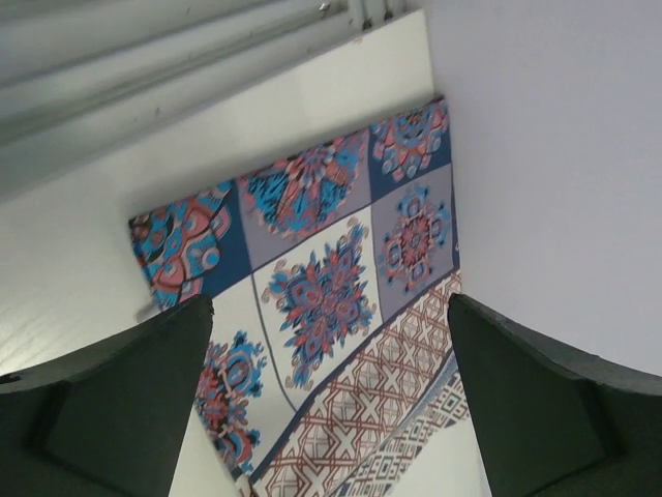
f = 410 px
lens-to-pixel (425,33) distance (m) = 0.33
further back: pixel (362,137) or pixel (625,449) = pixel (362,137)
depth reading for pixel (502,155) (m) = 0.35
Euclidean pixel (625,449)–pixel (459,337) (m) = 0.08
